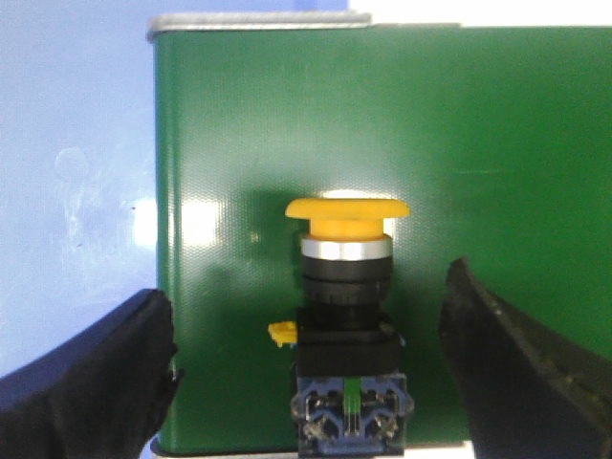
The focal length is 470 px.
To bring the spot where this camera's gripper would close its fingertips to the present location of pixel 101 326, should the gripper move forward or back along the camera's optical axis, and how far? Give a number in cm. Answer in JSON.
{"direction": "back", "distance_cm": 3.1}

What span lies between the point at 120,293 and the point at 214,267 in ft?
0.288

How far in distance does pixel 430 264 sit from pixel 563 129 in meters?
0.064

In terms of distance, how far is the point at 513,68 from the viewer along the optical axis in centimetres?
16.1

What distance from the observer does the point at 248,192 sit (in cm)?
16.1

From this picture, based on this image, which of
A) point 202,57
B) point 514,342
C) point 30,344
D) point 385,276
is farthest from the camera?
point 30,344

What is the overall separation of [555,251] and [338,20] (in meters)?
0.107

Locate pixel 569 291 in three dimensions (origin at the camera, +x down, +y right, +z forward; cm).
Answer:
(2.8, 9.0, 16.3)

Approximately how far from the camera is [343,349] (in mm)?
130

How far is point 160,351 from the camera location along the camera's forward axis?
4.20 inches

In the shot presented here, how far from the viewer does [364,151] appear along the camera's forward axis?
6.36 inches

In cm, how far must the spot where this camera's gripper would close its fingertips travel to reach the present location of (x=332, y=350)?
1.7

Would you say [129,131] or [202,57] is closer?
[202,57]

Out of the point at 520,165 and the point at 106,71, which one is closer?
the point at 520,165

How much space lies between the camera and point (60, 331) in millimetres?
225

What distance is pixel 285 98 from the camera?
161 millimetres

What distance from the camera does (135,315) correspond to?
0.091m

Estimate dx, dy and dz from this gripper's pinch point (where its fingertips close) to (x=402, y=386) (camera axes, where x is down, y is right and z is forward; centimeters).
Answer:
(1.6, 2.7, 1.6)

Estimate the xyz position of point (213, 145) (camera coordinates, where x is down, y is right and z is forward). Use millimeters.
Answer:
(-22, -32, 161)

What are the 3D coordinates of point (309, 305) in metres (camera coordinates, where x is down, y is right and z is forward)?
(0.033, 0.001, 0.161)

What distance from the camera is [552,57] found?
6.33 inches

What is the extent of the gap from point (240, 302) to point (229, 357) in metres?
0.019

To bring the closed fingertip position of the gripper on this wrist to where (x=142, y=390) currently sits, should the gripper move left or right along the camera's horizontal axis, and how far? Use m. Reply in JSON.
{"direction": "left", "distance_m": 0.033}

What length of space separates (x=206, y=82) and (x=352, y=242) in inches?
2.98

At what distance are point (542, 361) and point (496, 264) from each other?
0.278ft

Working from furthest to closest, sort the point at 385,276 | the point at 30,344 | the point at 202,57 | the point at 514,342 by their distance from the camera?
the point at 30,344 → the point at 202,57 → the point at 385,276 → the point at 514,342

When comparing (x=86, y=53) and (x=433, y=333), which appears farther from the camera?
(x=86, y=53)
